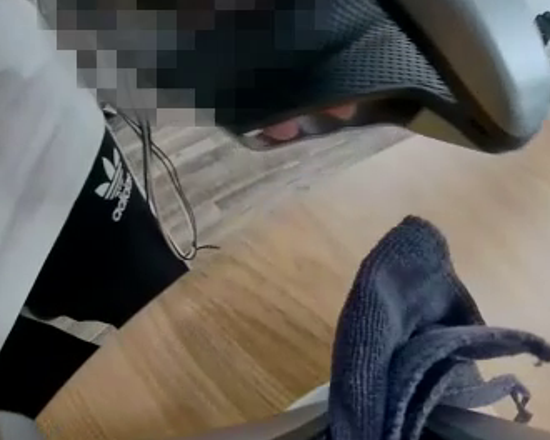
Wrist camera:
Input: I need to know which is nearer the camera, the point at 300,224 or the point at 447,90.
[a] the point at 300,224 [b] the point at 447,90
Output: [b]
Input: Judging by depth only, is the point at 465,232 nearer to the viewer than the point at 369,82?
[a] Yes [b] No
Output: [b]
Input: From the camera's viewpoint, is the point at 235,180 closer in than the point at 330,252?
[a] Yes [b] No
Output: [b]
